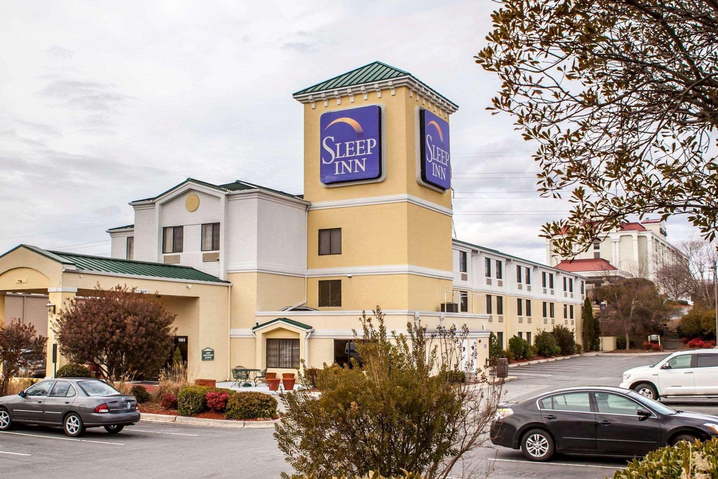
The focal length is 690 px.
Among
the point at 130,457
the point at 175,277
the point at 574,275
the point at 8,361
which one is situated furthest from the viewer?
the point at 574,275

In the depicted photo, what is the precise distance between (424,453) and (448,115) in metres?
35.1

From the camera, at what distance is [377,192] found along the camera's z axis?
36.6 metres

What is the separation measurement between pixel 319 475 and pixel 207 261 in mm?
31859

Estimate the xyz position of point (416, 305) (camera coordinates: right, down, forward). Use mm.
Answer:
(3004, 3469, 35798)

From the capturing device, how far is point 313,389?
8.17m

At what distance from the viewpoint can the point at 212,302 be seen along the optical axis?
117 feet

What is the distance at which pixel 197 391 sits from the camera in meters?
22.4

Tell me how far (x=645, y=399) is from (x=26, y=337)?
62.2 feet

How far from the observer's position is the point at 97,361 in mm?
24084

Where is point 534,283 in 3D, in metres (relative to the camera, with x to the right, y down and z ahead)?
(16.09, 4.03, 62.18)

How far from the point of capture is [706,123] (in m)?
5.19

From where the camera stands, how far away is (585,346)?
67880 mm

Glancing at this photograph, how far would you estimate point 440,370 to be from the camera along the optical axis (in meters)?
7.40

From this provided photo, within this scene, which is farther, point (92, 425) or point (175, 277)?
point (175, 277)

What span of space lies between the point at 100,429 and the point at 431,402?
53.3 ft

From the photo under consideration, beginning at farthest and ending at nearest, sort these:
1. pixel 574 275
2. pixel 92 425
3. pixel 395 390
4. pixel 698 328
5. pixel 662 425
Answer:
1. pixel 574 275
2. pixel 698 328
3. pixel 92 425
4. pixel 662 425
5. pixel 395 390

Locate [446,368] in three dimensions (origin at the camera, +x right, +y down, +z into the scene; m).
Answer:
(0.95, 1.41, 7.45)

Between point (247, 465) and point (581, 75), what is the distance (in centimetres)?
1075

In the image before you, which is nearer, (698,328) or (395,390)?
(395,390)

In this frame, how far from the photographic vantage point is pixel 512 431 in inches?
546

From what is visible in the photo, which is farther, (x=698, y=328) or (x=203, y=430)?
(x=698, y=328)

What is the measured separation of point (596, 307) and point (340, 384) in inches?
2832
